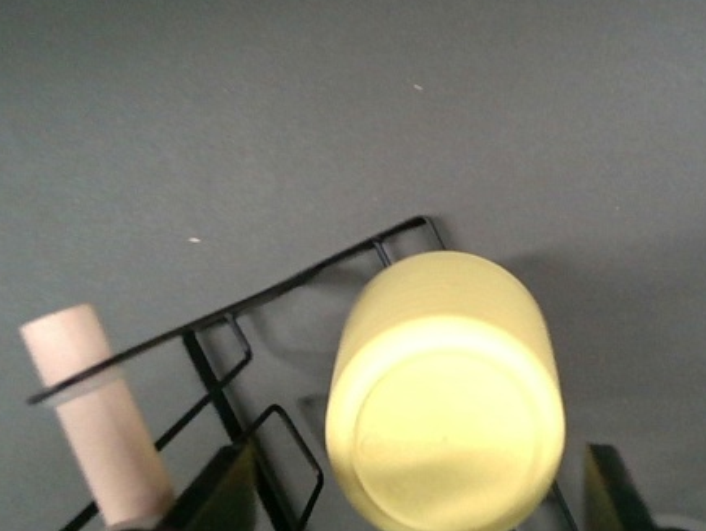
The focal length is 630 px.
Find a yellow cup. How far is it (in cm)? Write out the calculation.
Position in the image: (444, 411)
Opposite edges: (329, 399), (560, 399)
Apparent size = 560 - 329 = 231 px
Actual size: about 5.5 cm
Distance = focal length * actual size / apparent size = 630 * 5.5 / 231 = 15.0 cm
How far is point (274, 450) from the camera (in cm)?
30.8
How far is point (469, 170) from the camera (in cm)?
29.4
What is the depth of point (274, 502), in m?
0.308
